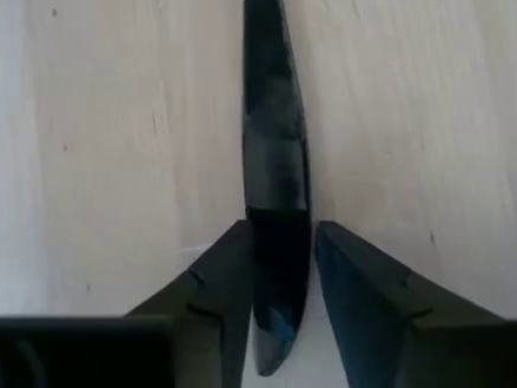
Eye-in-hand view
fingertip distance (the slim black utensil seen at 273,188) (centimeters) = 3
